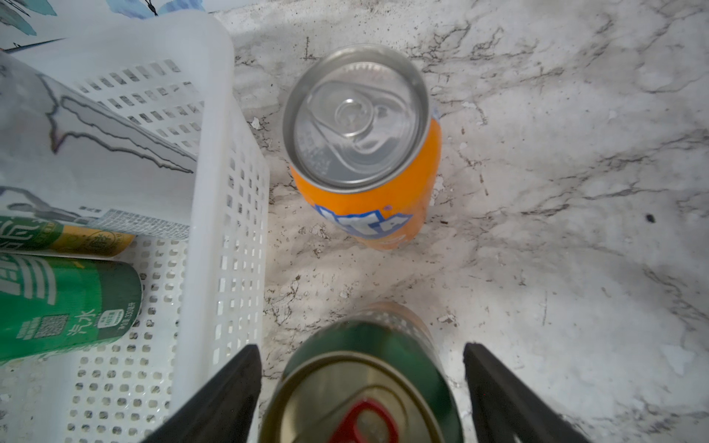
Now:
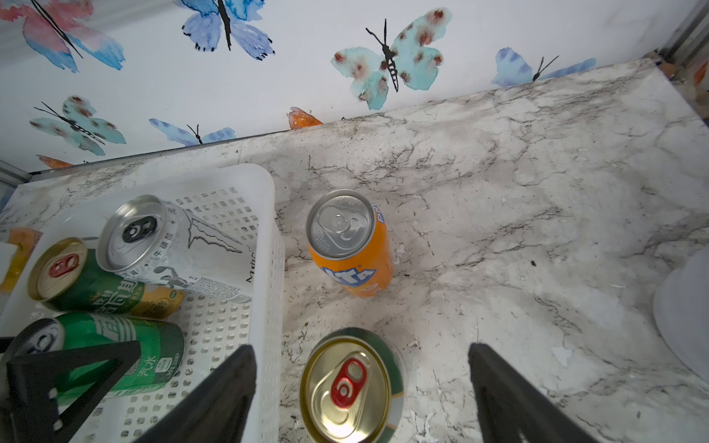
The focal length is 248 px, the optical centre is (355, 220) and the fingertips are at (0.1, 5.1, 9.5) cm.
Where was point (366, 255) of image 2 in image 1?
[402, 189]
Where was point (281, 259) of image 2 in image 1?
[262, 187]
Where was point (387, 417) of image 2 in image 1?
out of view
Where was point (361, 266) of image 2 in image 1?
[390, 209]
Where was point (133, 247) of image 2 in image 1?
out of view
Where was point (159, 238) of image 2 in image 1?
out of view
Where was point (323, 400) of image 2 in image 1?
out of view
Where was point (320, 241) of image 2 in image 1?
[311, 154]
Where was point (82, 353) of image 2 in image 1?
out of view
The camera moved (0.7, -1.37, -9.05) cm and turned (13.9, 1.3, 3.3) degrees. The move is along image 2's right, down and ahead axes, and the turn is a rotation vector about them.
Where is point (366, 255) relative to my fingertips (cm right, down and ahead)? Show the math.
Match in image 1: (402, 189)
Lens distortion: small
With the camera's turn undone = (402, 189) rotated by (-13.9, -1.3, -3.3) degrees = (396, 247)
Shift in x = 396 - 366 = 30 px
Pixels from centre = 396 - 355 = 41 px
Depth = (focal length * move right - pixels from centre * move ahead) / shift = (248 * 0.7 - 41 * (-9.05)) / 30 = (173.6 - (-371.05)) / 30 = 544.65 / 30 = 18.2 cm
Right of the camera: about 0.8 cm
Down from the camera: about 2.4 cm
From the fingertips = (right, down, depth) - fingertips = (0.8, 2.4, 18.2) - (0.1, 5.1, 9.5) = (0.7, -2.7, 8.7) cm
Between the fingers? no
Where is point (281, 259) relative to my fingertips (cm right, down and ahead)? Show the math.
Match in image 1: (262, 187)
Lens distortion: small
With the camera's turn undone = (262, 187) rotated by (-13.9, -1.3, -3.3) degrees = (255, 253)
Shift in x = 255 - 281 = -26 px
Pixels from centre = 255 - 355 = -100 px
Depth = (focal length * move right - pixels from centre * move ahead) / shift = (248 * 0.7 - (-100) * (-9.05)) / (-26) = (173.6 - 905) / (-26) = -731.4 / (-26) = 28.1 cm
Right of the camera: about -8.5 cm
Down from the camera: about 4.2 cm
From the fingertips = (right, down, depth) - fingertips = (-8.5, 4.2, 28.1) - (0.1, 5.1, 9.5) = (-8.6, -0.9, 18.6) cm
Between the fingers? no
